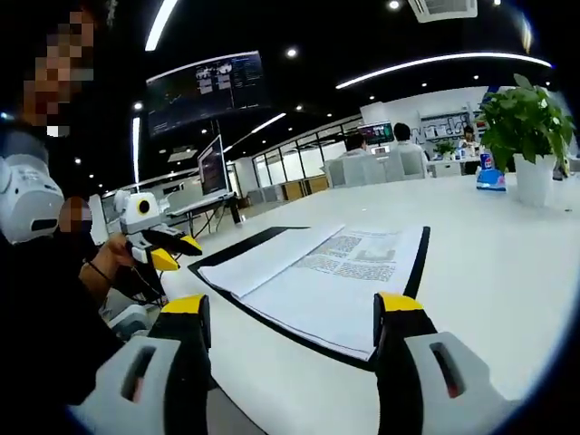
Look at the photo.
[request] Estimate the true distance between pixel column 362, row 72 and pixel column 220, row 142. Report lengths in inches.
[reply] 147.3 in
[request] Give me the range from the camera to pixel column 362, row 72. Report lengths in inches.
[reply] 111.4 in
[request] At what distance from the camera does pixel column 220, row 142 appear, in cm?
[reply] 69.7 cm
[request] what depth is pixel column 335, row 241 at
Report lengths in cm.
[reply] 37.4 cm
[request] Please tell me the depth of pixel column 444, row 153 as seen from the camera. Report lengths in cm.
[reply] 221.2 cm
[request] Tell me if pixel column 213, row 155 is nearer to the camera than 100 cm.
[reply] yes
